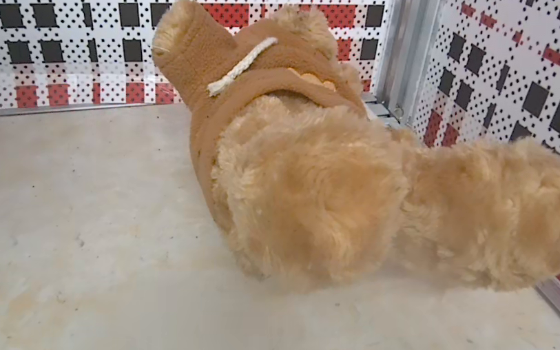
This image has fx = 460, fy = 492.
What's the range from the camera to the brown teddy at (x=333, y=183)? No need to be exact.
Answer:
Roughly 164mm
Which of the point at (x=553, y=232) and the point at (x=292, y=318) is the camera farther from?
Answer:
The point at (x=292, y=318)
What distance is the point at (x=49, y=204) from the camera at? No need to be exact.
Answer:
Roughly 318mm
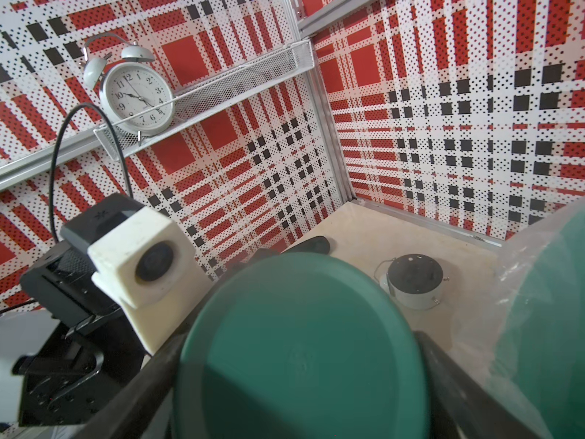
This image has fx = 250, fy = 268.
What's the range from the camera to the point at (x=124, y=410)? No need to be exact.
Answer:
Roughly 63mm
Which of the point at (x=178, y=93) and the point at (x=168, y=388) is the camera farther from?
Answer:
The point at (x=178, y=93)
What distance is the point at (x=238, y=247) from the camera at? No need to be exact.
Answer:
Roughly 705mm
